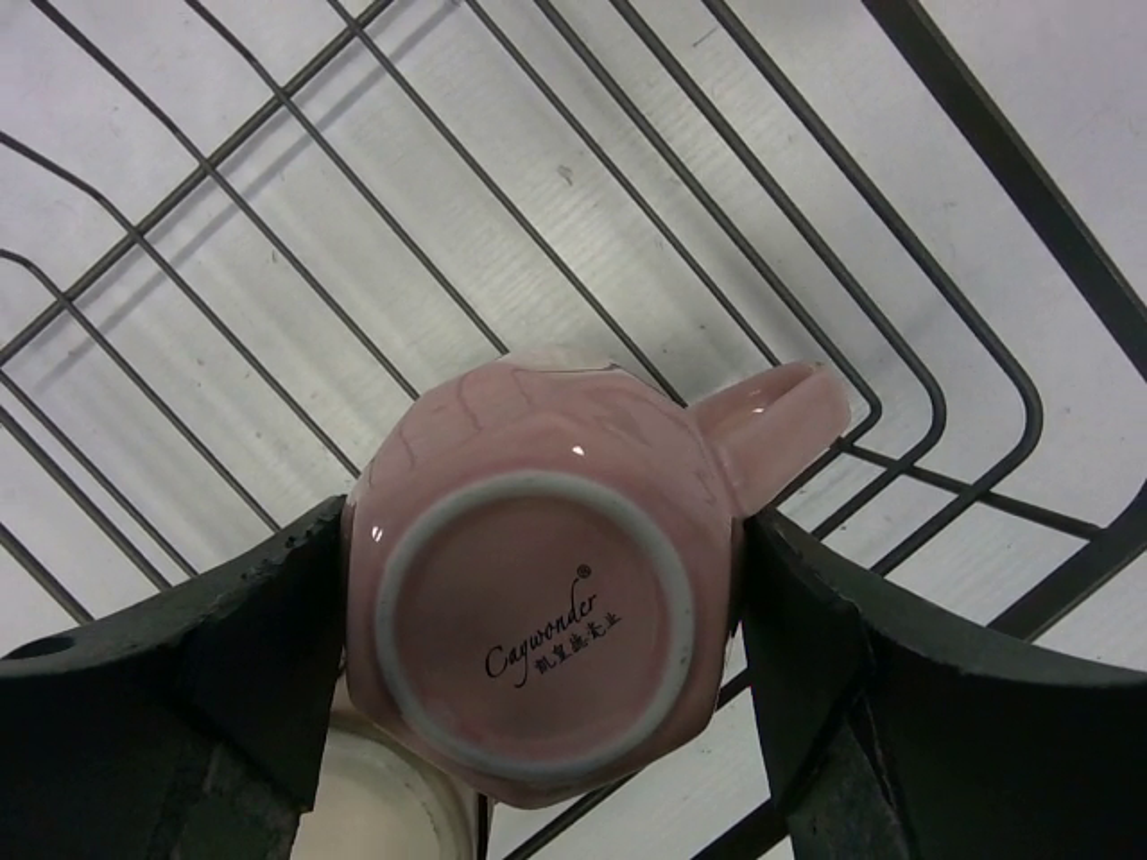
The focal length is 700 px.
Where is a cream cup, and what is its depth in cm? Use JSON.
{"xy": [386, 807], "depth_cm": 13.6}
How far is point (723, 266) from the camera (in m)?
0.23
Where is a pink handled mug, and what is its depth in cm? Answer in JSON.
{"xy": [538, 592], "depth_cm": 10.7}
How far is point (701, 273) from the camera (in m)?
0.23
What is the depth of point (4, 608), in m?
0.24
